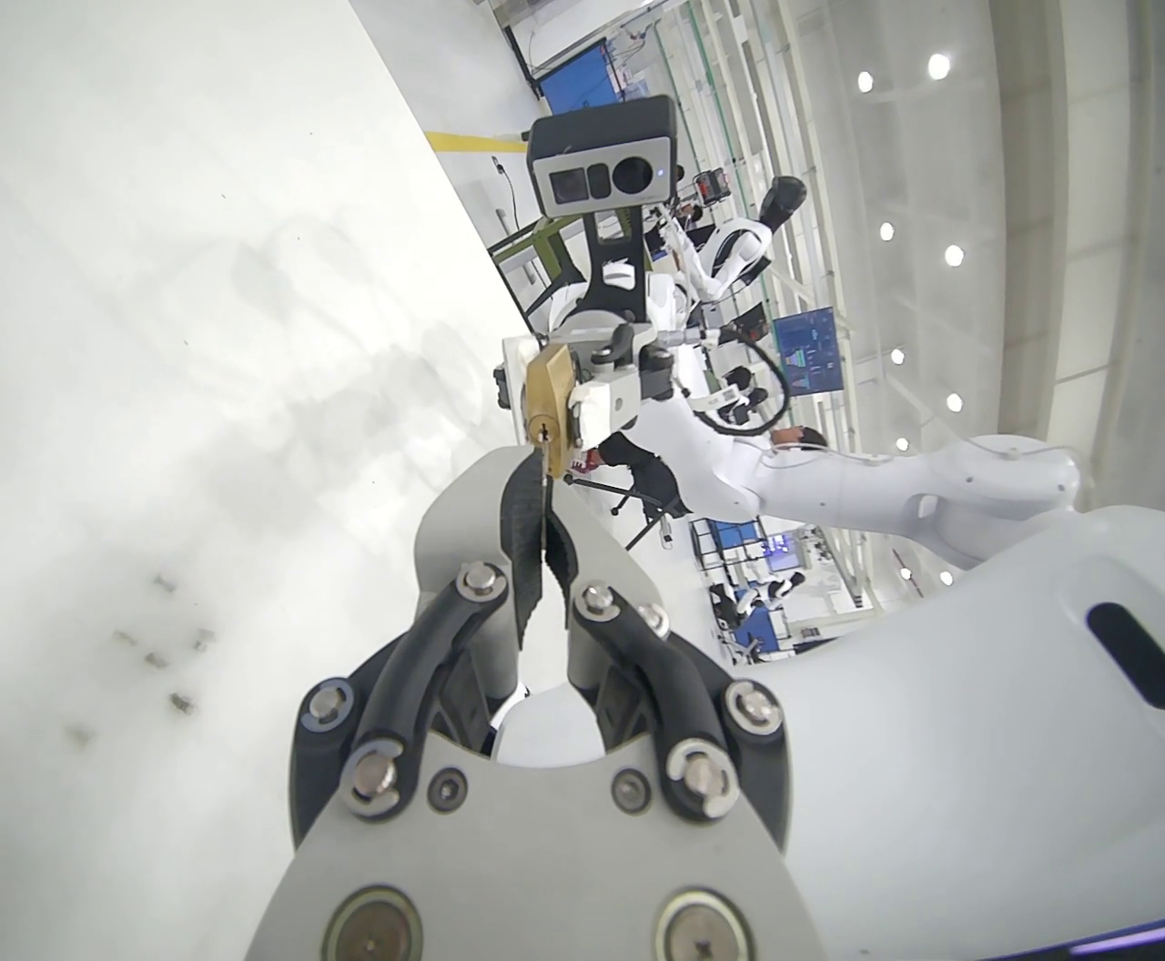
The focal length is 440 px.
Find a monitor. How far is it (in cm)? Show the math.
Position in the image: (805, 353)
Endpoints: (801, 313), (815, 393)
Size in the image = sqrt((815 - 801)^2 + (393 - 313)^2) = 81 px
Actual size: about 96.6 cm
Distance = focal length * actual size / size in the image = 440 * 96.6 / 81 = 524.7 cm
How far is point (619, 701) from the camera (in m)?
0.08
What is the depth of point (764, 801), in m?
0.06
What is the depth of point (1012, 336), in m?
3.65
